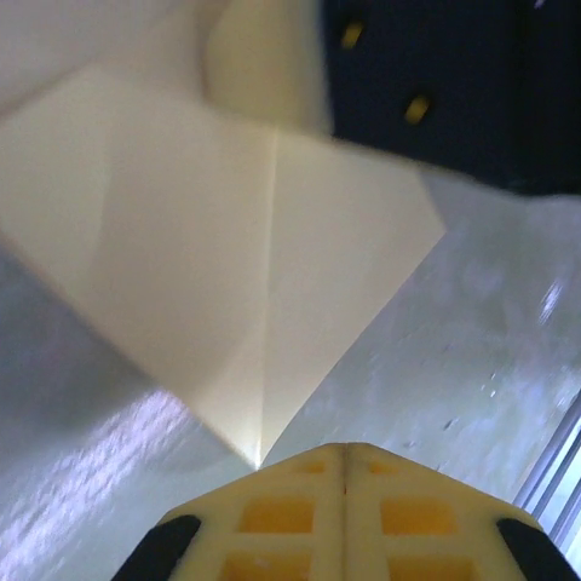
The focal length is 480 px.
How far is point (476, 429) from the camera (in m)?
0.199
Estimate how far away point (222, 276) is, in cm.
11.9
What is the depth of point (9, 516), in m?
0.098
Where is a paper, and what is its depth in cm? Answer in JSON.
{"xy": [231, 248], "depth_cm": 11.9}
